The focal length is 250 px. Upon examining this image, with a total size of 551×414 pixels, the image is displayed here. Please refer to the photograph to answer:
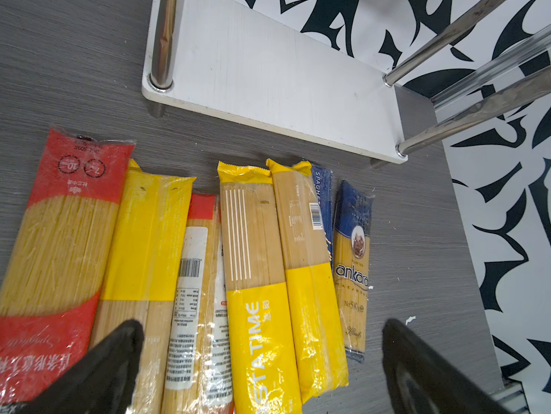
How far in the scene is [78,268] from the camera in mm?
241

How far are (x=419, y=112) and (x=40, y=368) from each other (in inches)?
36.15

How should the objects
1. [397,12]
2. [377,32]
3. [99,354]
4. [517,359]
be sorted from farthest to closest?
[517,359], [377,32], [397,12], [99,354]

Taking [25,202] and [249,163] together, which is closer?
[25,202]

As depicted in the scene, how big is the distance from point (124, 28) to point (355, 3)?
46.5cm

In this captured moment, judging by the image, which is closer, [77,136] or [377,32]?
[77,136]

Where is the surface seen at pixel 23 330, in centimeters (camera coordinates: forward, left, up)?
(21.0, 22.8, -10.3)

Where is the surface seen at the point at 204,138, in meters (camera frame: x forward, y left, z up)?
(0.377, 0.113, 0.102)

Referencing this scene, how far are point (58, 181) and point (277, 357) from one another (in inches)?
12.25

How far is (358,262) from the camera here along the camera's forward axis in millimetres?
443

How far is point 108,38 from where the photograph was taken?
333 mm

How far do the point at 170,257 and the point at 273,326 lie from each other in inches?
5.89

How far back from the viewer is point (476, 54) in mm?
686

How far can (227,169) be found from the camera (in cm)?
34.0

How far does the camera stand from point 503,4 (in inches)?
22.48

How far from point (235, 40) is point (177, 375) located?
16.60 inches

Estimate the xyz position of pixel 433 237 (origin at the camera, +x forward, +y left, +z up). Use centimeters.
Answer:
(62.3, -37.1, -6.4)

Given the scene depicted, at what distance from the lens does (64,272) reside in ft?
0.769

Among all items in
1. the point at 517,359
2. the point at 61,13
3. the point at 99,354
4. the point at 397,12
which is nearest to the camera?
the point at 99,354

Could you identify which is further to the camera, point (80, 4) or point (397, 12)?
point (397, 12)

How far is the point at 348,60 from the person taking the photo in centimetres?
50.5

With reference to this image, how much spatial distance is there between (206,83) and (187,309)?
0.887ft

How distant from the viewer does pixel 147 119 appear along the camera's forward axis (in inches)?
13.29
